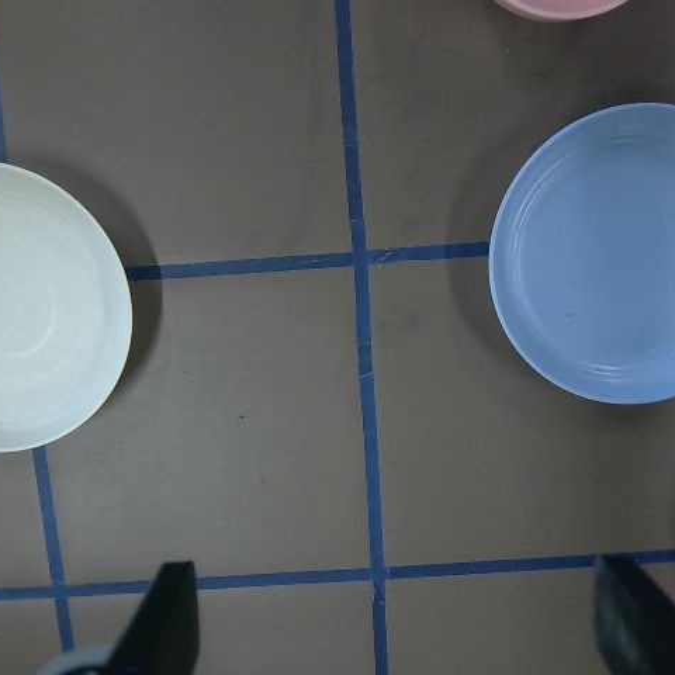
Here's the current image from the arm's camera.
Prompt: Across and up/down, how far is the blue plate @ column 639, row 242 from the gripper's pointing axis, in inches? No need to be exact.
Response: right 8; up 4

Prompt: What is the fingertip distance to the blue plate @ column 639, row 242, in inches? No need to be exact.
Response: 15

